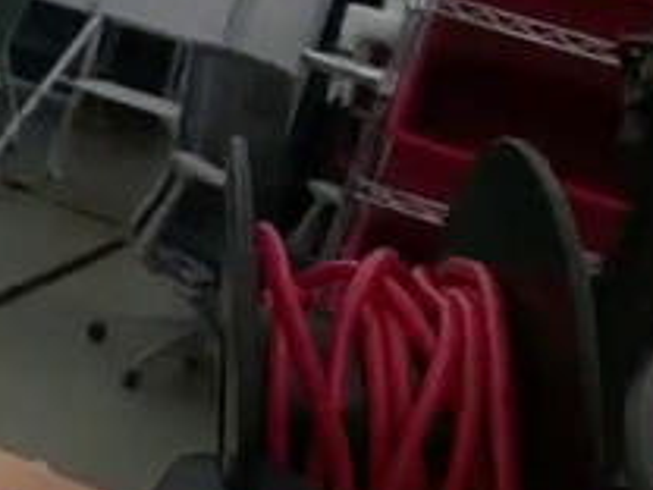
Q: With pixel (158, 331) as zero, what's the depth of pixel (45, 51) (m)?
A: Pixel (45, 51) sits 1.49 metres further back.
Q: With pixel (550, 51) as zero, what's the depth of pixel (205, 372) (m)?
A: Pixel (205, 372) sits 1.63 metres further back.
Q: With pixel (463, 70) as zero, what's the depth of pixel (54, 23) (m)?
A: Pixel (54, 23) sits 3.10 metres further back.
Q: Please tell me the depth of pixel (284, 183) as seen from the camera. Report lengths in m.
A: Maybe 3.36 metres.
Q: Judging from the image, how far is pixel (550, 51) from pixel (54, 23) (m)?
A: 3.71 metres
Q: Kindly provide the distance between pixel (45, 51) and pixel (205, 372). Report lengths in m.
A: approx 2.34 metres
